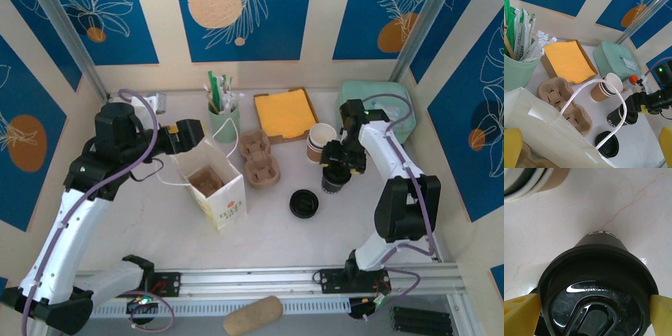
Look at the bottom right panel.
The planar move that aligns the end effector with the takeout coffee @ <597, 273> is 0.0 inches to the right and 1.2 inches up.
